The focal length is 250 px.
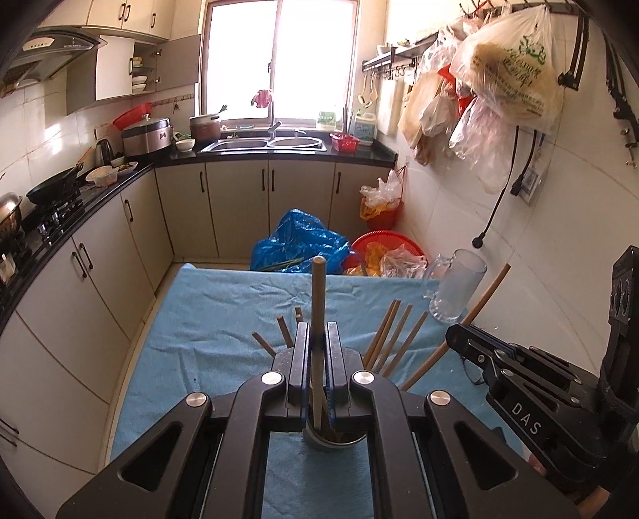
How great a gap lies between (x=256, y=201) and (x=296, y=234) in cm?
61.3

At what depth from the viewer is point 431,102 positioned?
0.666 meters

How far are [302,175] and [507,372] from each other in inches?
52.90

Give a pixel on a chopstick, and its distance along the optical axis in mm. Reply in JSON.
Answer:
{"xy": [318, 304], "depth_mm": 116}

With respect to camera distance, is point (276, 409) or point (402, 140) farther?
point (402, 140)

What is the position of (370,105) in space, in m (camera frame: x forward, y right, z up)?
(1.384, 0.358, 1.087)

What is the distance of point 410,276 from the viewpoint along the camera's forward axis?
0.848 meters

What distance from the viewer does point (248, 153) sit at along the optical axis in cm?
119.8

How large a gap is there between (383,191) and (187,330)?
1.027 m

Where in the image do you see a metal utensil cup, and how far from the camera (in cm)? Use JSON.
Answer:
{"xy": [334, 439], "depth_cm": 22.3}

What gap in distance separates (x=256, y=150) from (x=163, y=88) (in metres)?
1.089

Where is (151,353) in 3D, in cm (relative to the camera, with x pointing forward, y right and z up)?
(35.4, -30.5, -16.1)

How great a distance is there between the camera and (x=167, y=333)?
1.296 feet

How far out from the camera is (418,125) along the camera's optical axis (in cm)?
78.4

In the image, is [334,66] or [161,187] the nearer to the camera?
[161,187]

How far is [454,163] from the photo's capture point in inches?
28.66

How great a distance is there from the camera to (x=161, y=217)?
1351mm

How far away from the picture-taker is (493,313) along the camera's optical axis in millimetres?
556

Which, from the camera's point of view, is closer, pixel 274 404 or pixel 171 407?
pixel 274 404

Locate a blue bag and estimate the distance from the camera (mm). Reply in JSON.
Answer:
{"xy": [300, 246], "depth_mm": 879}
